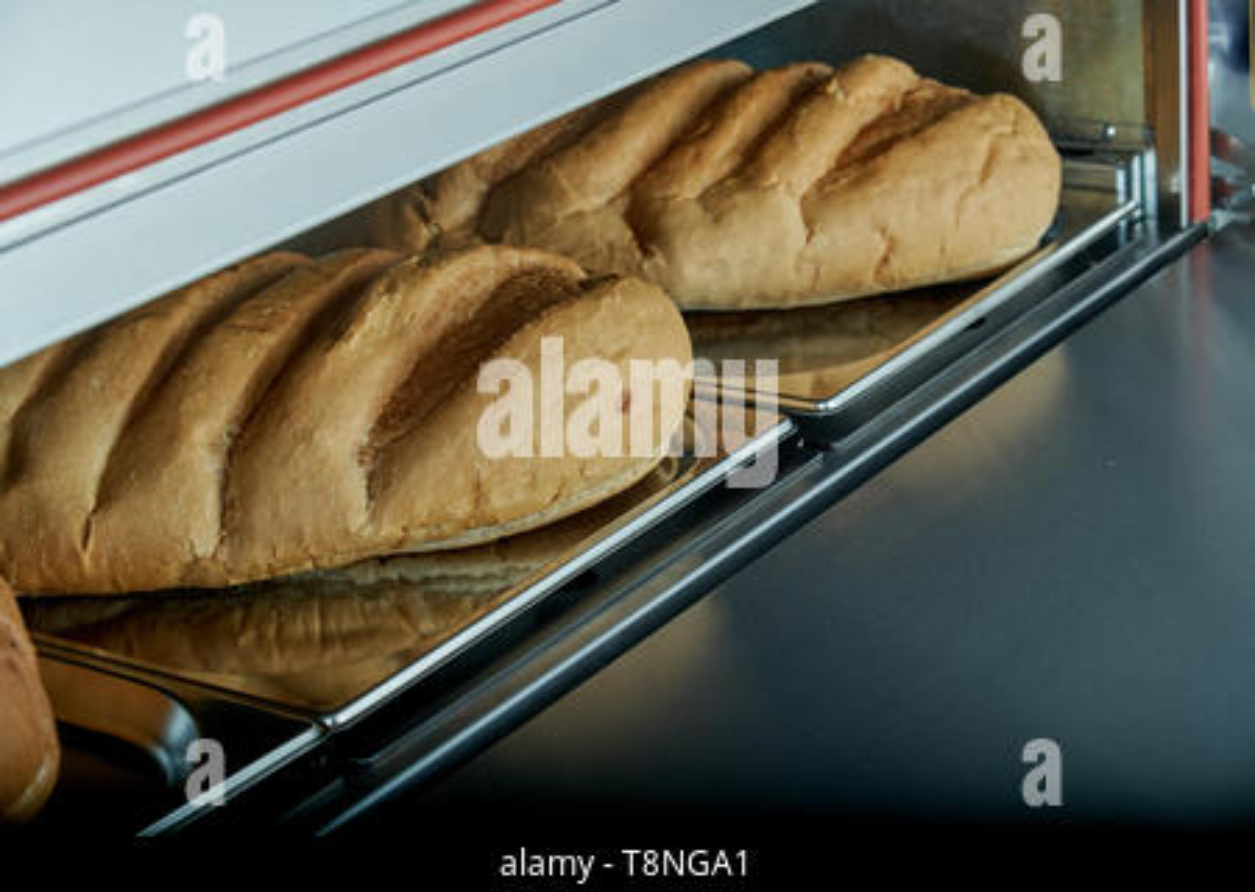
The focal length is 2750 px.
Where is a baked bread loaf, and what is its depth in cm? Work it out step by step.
Location: (768, 185)
Opposite edges: (377, 213), (1058, 174)
Apparent size = sqrt((1058 - 377)^2 + (213 - 174)^2) = 682 px
Actual size ≈ 25.0 cm
Depth = focal length * actual size / apparent size = 2750 * 25.0 / 682 = 100.8 cm
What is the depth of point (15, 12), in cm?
63.6
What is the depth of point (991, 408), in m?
0.931
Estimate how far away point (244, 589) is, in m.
0.837
